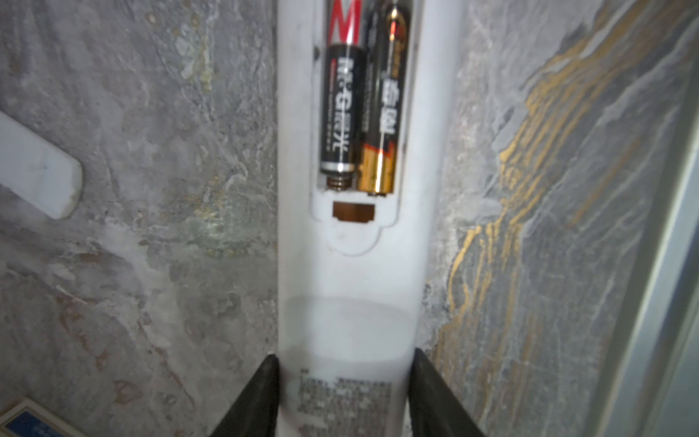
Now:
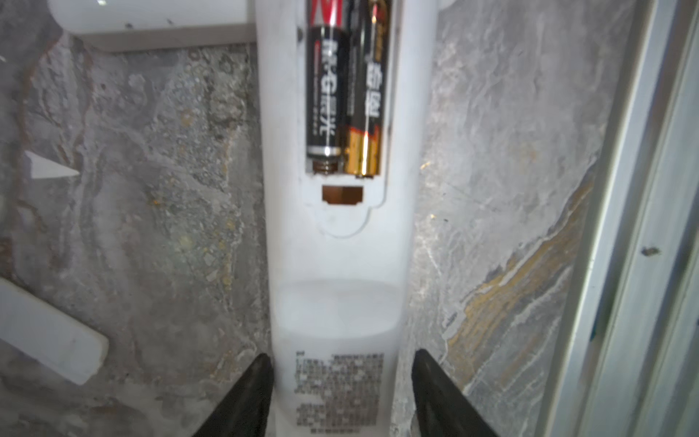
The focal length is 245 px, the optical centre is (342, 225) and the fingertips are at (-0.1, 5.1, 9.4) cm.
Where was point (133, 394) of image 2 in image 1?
[115, 237]
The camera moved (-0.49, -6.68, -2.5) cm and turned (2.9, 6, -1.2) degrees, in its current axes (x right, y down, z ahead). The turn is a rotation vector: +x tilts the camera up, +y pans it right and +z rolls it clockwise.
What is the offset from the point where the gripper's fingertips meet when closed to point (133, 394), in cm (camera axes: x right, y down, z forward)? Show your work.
In image 1: (115, 237)
Lens distortion: small
Corrected for the turn = (115, 237) rotated by (-2.9, -6, 1.2) degrees = (61, 246)
Disparity in y = 246 - 394 = -148 px
Pixels from centre = 246 - 225 = 21 px
Depth = (focal length · move down - pixels from centre · move ahead) / disparity = (245 · (-6.68) - 21 · (-2.5)) / (-148) = (-1636.6 - (-52.5)) / (-148) = -1584.1 / (-148) = 10.7 cm
Right of the camera ≈ -9.2 cm
Down from the camera ≈ 6.9 cm
Offset = (right, down, depth) - fingertips = (-9.2, 6.9, 10.7) - (-0.1, 5.1, 9.4) = (-9.1, 1.8, 1.3) cm
Between the fingers? no
